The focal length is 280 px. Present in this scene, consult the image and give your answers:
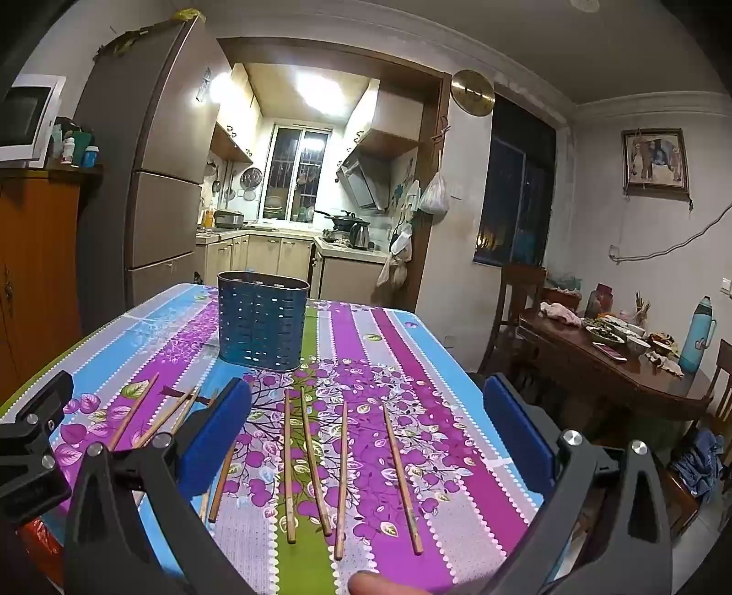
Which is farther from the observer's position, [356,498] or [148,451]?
[356,498]

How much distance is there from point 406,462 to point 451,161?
5.581ft

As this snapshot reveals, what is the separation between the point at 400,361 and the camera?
1.792ft

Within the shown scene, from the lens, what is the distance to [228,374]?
1.280 ft

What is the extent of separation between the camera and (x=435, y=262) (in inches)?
66.48

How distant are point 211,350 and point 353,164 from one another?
94.04 inches

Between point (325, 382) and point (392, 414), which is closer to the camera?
point (392, 414)

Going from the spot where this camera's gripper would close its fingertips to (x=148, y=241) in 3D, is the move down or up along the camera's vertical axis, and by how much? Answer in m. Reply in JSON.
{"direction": "up", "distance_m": 0.267}

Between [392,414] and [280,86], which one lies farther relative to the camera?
[280,86]

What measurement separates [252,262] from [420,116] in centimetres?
237.1

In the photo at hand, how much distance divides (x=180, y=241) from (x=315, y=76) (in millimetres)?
2004

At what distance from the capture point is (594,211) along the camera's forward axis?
5.257ft

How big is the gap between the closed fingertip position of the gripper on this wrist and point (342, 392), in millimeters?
303

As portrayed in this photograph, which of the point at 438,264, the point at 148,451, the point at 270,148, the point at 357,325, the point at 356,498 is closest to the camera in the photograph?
the point at 148,451

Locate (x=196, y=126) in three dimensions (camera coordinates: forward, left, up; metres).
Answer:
(0.906, 0.775, 0.799)

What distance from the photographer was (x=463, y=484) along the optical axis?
0.26 m

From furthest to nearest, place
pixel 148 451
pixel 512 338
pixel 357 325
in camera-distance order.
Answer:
pixel 512 338 → pixel 357 325 → pixel 148 451

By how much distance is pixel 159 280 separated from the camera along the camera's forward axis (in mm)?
926

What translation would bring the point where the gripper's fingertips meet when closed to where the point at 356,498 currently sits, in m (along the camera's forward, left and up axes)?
(0.100, 0.013, -0.158)

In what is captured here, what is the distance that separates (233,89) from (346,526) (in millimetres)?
2629

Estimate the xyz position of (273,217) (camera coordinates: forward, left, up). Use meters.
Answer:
(3.476, 1.254, 1.131)

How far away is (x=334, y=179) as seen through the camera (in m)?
3.46

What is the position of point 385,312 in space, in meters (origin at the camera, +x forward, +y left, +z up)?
(0.850, -0.053, -0.030)

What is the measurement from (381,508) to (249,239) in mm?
3217

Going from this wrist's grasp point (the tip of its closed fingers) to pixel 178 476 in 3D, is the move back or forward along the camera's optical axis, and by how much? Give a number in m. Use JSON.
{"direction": "back", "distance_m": 0.075}

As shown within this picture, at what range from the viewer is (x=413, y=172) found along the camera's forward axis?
1.85m

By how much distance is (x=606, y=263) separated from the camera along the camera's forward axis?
4.990ft
